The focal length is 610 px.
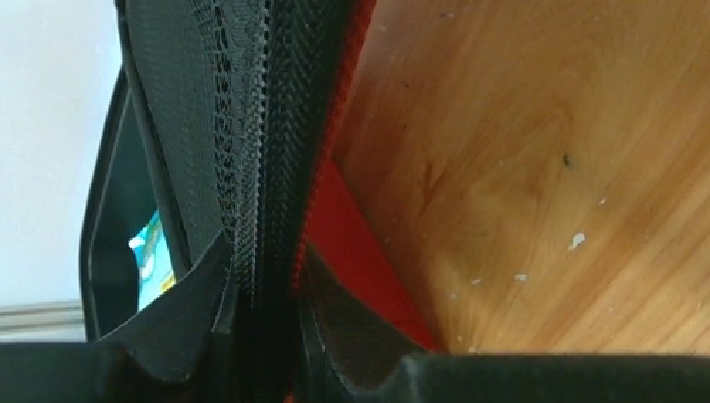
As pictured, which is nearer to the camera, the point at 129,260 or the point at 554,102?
the point at 554,102

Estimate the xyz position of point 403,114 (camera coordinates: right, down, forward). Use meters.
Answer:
(0.020, -0.039, 0.274)

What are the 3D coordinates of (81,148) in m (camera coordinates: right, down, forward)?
(-0.357, -0.068, 0.753)

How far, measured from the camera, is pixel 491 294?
0.779 ft

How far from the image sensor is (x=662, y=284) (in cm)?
18.7

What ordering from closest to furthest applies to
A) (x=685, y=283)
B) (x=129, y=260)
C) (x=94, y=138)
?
(x=685, y=283), (x=129, y=260), (x=94, y=138)

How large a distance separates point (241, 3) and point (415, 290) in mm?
146

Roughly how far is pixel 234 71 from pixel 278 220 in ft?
0.338

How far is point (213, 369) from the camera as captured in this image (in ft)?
0.235

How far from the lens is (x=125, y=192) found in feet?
1.349

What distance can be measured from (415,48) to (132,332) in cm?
21.0

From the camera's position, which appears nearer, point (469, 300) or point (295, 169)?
point (295, 169)

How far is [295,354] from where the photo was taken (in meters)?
0.107

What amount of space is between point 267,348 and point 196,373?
0.152ft

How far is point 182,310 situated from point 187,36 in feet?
0.492

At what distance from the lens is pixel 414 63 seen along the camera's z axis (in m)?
0.267

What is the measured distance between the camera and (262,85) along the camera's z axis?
3.20 inches

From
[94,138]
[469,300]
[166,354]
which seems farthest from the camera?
[94,138]

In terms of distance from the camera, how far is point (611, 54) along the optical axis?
196 millimetres

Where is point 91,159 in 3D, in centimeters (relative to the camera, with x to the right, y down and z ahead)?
(-35.0, -5.5, 76.9)

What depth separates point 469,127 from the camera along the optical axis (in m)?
0.243
